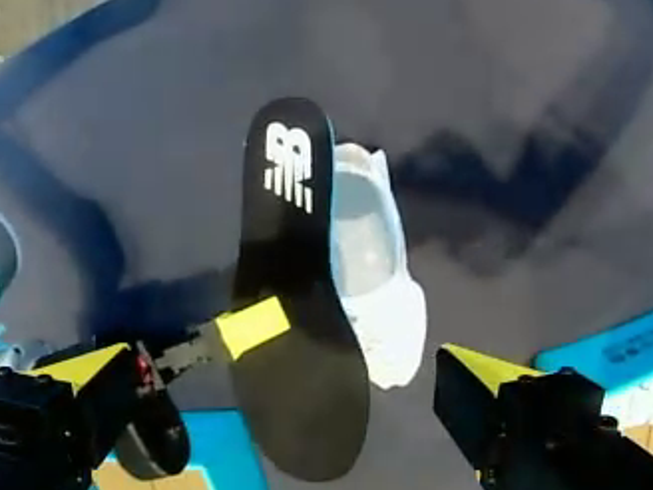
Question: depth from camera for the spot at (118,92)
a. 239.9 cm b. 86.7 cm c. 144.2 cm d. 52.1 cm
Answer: d

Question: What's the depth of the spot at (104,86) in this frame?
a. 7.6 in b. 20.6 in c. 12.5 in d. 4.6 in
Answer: b

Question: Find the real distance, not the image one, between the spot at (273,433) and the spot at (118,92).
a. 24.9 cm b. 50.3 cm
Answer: b

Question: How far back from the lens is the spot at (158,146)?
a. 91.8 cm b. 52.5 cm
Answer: b

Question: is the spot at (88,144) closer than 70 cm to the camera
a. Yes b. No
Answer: a

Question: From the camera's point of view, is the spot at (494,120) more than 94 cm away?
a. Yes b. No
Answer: b

